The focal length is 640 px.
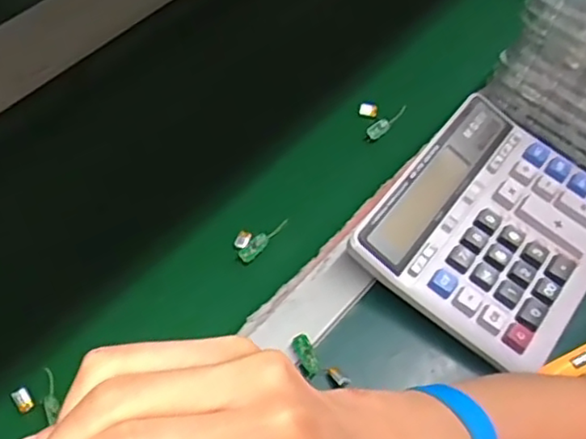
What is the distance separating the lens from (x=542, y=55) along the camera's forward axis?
504 mm

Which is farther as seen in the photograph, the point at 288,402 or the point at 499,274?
the point at 499,274

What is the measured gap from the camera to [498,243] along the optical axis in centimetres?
47.1

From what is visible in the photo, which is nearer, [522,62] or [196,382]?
[196,382]

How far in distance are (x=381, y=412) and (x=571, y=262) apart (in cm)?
27.9

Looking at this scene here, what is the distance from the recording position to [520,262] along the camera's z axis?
46.4 centimetres

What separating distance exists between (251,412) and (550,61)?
16.79 inches

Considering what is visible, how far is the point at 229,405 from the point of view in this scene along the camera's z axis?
183 mm

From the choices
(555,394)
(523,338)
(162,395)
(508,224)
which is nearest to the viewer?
(162,395)

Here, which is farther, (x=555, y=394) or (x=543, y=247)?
(x=543, y=247)

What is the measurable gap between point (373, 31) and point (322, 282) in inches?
27.32

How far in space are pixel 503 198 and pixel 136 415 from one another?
0.378 m

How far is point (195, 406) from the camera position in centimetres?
18.3

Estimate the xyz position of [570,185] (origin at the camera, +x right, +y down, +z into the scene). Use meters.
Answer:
(0.216, -0.026, 0.510)

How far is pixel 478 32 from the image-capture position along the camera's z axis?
758 millimetres

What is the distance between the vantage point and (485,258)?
0.463 metres

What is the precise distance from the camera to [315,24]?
3.661 ft

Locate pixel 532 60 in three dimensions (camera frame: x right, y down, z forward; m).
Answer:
(0.186, -0.123, 0.512)

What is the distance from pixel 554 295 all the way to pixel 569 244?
0.046 metres

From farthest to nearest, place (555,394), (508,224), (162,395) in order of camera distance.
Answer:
1. (508,224)
2. (555,394)
3. (162,395)

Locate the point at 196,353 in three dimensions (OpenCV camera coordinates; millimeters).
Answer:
(-32, 44, 205)

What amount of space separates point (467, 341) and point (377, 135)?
0.208 m

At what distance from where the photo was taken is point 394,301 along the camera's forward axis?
18.27 inches
